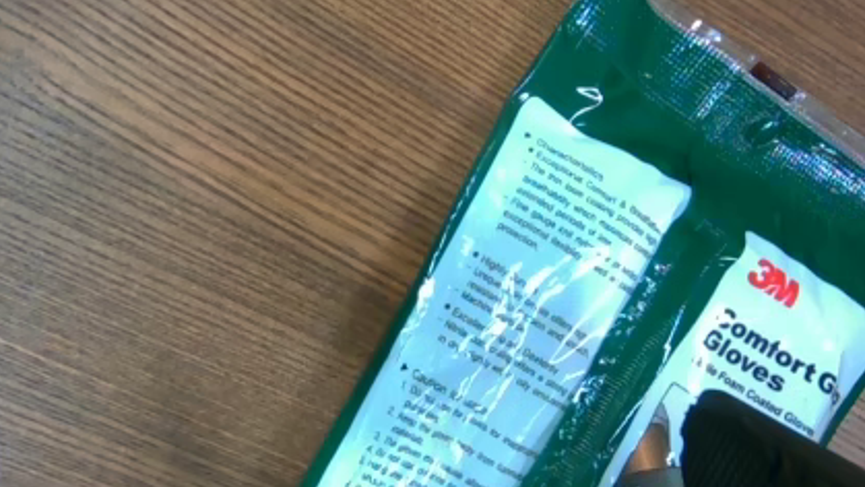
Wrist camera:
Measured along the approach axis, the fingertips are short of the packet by 0.087 m.
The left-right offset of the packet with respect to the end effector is 0.094 m to the right.
